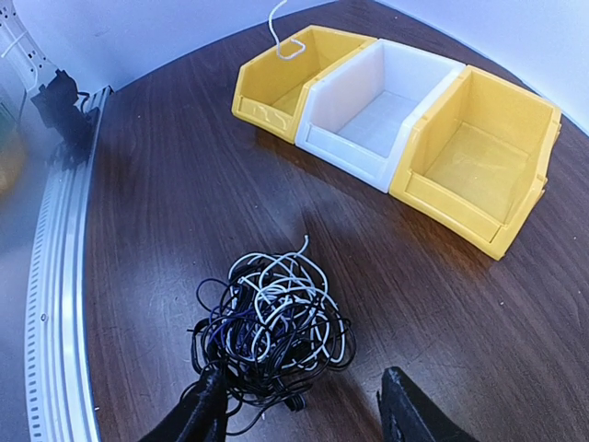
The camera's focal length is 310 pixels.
Q1. When the yellow plastic bin at 473,166 is dragged toward the photo's centre, which side of it trails, left or right?
A1. right

Q2. Suppose the image is mirrored across its horizontal midline. Is the yellow plastic bin at 473,166 then right or left of centre?
A2. right

